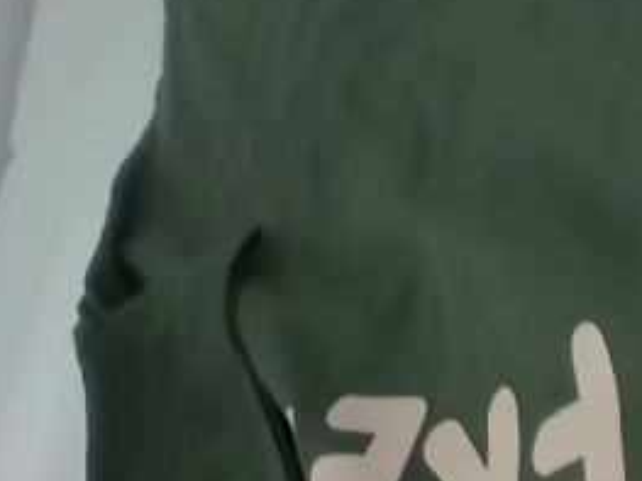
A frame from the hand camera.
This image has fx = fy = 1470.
**Question:** depth of the point at (x=367, y=374)
(A) 73.3 inches
(B) 33.9 inches
(C) 15.6 inches
(D) 7.2 inches
**Answer:** C

**Question:** For the point at (x=42, y=272) and the point at (x=291, y=274), which is farther from the camera?
(A) the point at (x=42, y=272)
(B) the point at (x=291, y=274)
**Answer:** A

**Question:** distance from the point at (x=45, y=367) to the point at (x=445, y=169)?
(A) 9.4 inches
(B) 5.5 inches
(C) 16.3 inches
**Answer:** C

**Question:** Which one is less deep in the scene, the point at (x=445, y=169) or the point at (x=45, y=367)?
(A) the point at (x=445, y=169)
(B) the point at (x=45, y=367)
**Answer:** A

